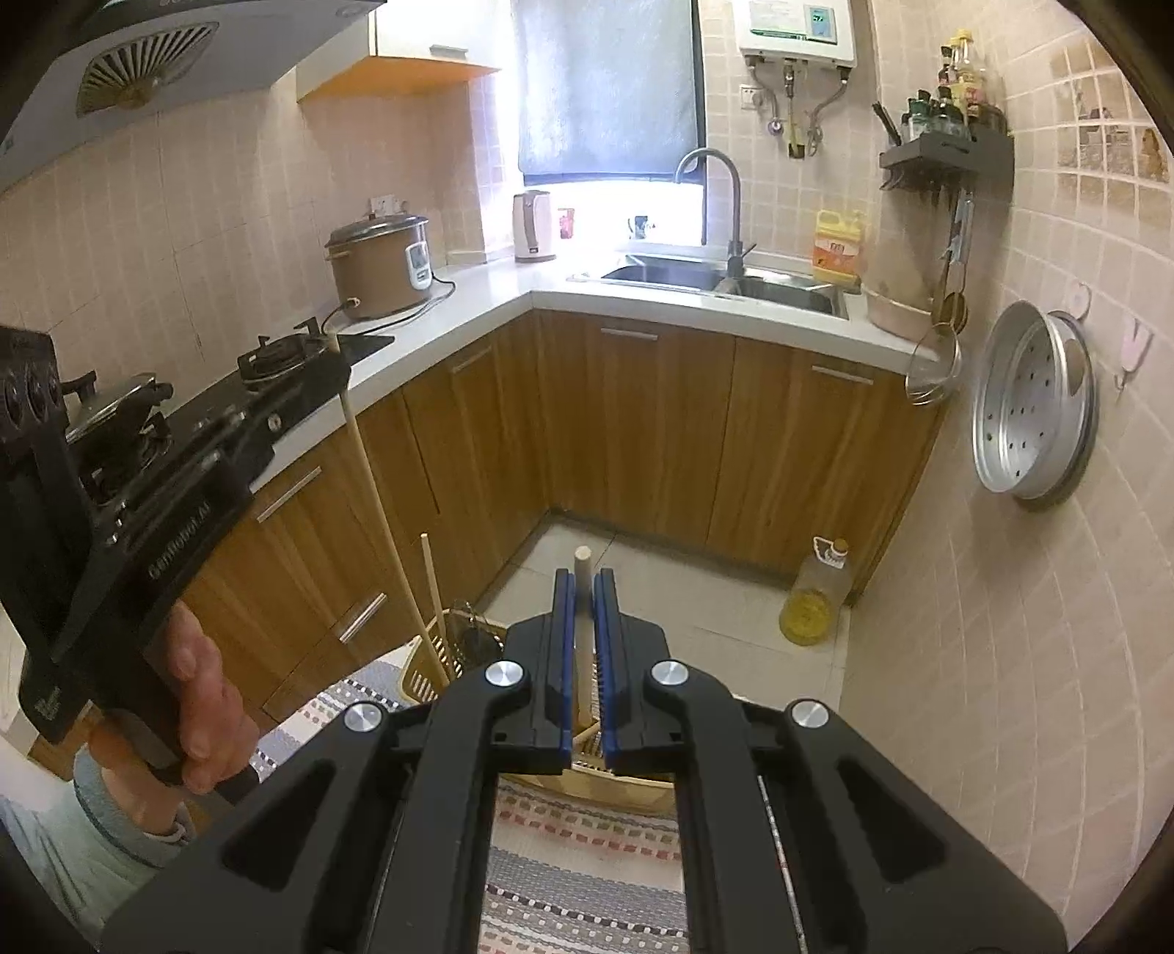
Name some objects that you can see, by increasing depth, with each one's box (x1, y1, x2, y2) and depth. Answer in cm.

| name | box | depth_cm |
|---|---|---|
| yellow plastic basket | [400, 610, 675, 817] | 25.8 |
| stainless steel sink | [582, 255, 847, 319] | 104.7 |
| yellow detergent bottle | [812, 210, 863, 288] | 104.8 |
| plastic oil bottle | [779, 537, 852, 647] | 112.8 |
| metal faucet | [674, 148, 754, 279] | 116.6 |
| white electric kettle | [513, 190, 557, 262] | 127.2 |

